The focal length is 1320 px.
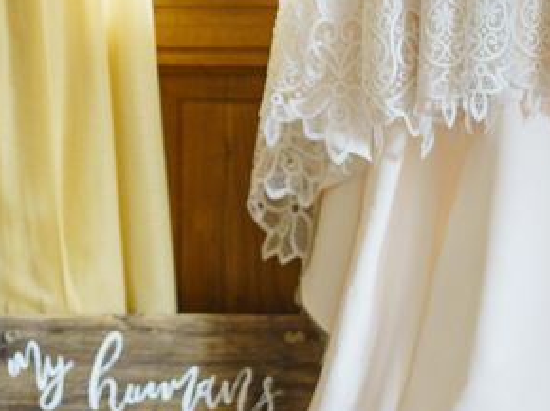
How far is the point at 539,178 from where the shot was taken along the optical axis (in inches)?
62.5

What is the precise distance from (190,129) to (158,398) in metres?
0.43

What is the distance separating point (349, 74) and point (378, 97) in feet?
0.24

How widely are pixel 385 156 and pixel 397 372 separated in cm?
27

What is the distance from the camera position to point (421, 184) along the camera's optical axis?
1689 millimetres

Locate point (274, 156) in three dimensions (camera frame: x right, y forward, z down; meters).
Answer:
(0.00, 1.73, -0.06)

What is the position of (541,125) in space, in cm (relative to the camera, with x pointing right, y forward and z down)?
(31, 159, -9)

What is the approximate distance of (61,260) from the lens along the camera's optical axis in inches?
75.7

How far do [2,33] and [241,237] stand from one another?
1.61ft

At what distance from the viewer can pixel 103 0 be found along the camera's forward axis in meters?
1.91

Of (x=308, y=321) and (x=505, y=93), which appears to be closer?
(x=505, y=93)

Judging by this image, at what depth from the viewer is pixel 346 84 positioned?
1.64 m

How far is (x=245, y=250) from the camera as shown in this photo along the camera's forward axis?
6.81ft

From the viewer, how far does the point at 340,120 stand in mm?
1638

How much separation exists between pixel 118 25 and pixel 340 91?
0.42 m

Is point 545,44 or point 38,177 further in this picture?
point 38,177

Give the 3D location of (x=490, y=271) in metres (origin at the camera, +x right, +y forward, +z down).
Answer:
(0.25, 1.58, 0.08)

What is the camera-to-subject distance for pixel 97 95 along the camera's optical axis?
6.24ft

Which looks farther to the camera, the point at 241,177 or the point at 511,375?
the point at 241,177

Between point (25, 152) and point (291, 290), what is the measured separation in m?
0.47

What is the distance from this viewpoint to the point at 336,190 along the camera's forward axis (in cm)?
174
